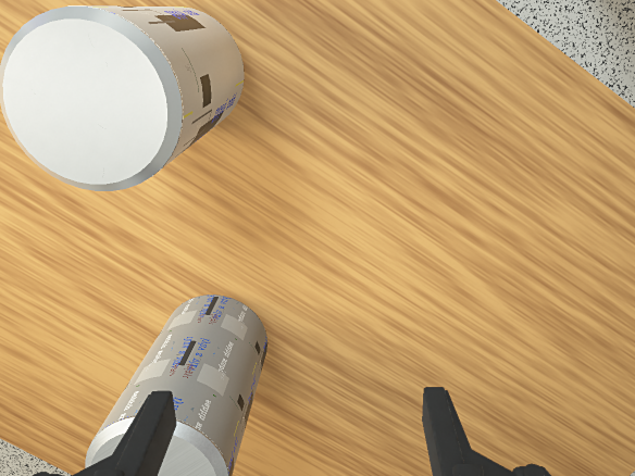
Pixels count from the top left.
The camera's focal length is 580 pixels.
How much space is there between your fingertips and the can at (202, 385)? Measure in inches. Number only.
5.2
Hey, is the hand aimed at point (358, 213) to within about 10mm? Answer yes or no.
No.
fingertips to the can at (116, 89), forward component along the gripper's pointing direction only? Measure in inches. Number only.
2.7
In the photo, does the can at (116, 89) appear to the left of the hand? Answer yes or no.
Yes.
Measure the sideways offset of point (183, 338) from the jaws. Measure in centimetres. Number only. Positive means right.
-7.4
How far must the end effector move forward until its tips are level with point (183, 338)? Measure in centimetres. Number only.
13.4
